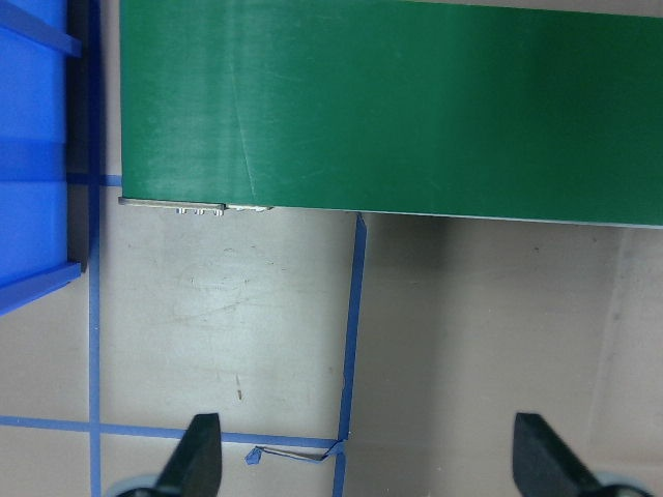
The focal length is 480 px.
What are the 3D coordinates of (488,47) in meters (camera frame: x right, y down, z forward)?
(0.111, -0.146, 0.345)

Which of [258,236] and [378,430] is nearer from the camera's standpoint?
[258,236]

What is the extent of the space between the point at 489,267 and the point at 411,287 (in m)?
0.073

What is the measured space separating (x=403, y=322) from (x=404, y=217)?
0.322 feet

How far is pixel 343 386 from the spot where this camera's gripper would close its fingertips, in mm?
308

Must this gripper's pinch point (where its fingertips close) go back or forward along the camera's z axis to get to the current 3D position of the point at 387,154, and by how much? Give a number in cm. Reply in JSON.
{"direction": "forward", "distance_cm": 19.5}

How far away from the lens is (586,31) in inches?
13.56

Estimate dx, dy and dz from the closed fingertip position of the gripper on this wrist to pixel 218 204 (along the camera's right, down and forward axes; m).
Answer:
(-0.099, -0.092, 0.200)

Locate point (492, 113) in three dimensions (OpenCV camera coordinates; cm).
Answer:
(11.6, -10.1, 35.3)

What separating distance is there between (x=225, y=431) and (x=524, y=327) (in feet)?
0.993

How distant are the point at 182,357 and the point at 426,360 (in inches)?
9.07

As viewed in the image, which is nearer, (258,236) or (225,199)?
(225,199)

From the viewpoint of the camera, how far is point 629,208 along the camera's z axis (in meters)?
0.363

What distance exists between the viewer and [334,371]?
457mm

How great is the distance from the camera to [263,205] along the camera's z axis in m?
0.359

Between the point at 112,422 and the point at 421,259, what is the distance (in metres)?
0.335

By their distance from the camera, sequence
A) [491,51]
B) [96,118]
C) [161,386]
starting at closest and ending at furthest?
[491,51]
[96,118]
[161,386]

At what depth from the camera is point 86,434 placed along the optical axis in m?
0.466

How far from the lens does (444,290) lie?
44.5cm

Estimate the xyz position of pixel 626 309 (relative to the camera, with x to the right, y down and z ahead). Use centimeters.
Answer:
(27.3, 5.5, 44.8)

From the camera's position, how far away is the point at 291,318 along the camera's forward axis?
44.8cm

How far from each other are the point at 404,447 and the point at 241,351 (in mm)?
185

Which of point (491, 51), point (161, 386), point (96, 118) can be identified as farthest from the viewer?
point (161, 386)

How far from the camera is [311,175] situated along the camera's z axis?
0.357m

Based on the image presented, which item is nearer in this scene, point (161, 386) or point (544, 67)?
point (544, 67)

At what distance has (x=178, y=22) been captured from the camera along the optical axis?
13.34 inches

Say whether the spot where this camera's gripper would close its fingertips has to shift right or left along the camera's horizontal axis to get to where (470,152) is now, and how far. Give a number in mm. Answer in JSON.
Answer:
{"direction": "right", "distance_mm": 89}
